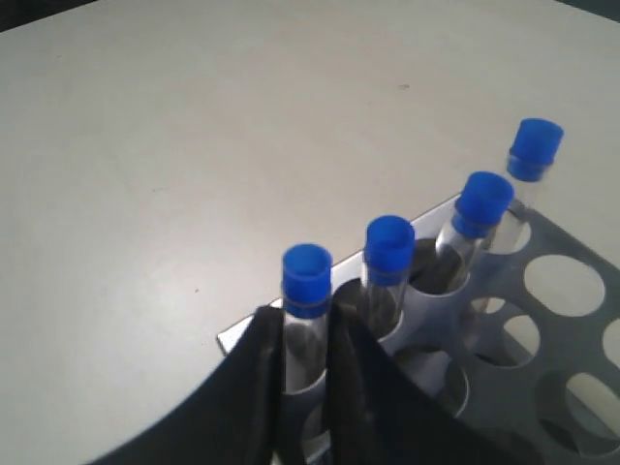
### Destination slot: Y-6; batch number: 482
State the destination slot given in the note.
Slot Y-6

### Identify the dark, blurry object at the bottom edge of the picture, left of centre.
It looks like the dark fingers of the gripper holding the camera.

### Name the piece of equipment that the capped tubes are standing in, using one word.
Rack

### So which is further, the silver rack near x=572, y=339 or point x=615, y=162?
point x=615, y=162

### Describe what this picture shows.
Four clear tubes with blue caps stand in a metal rack with round holes on a pale surface, with dark gripper fingers at the bottom edge.

